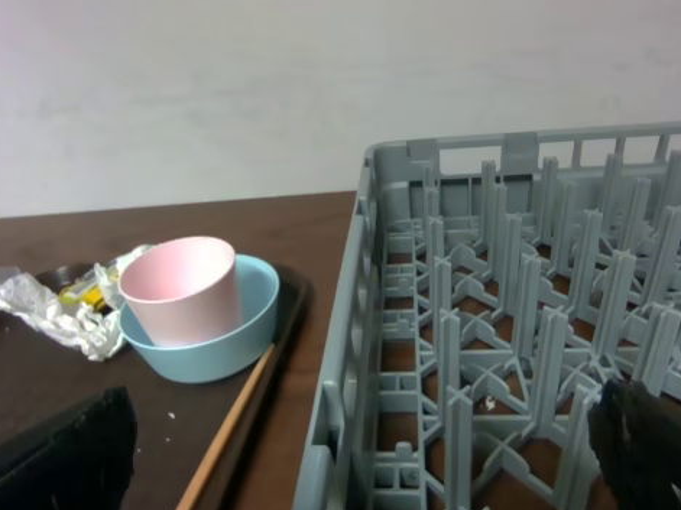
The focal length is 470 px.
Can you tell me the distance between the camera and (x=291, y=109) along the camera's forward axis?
0.580 meters

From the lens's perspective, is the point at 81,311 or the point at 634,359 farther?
the point at 81,311

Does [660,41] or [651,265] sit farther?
[660,41]

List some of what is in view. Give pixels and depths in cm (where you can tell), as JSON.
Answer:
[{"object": "cup", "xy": [181, 289]}, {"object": "rack wall", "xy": [353, 354], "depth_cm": 23.2}]

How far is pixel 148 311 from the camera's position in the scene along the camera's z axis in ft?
0.953

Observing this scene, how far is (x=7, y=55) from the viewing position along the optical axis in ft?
1.900

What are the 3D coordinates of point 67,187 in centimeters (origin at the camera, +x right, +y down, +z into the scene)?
(-37.9, -9.4, 66.0)

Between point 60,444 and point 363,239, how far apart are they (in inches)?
9.54

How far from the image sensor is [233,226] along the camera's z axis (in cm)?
56.8

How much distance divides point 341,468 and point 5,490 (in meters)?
0.148

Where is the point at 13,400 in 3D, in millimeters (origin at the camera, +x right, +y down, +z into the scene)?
(-240, 107, 351)

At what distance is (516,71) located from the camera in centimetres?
53.6

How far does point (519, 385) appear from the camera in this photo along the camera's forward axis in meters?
0.294

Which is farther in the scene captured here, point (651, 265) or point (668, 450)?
point (651, 265)

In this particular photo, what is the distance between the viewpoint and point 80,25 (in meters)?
0.555

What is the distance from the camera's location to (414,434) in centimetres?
27.9

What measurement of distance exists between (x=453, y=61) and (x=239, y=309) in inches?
15.43

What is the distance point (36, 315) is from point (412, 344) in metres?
0.294
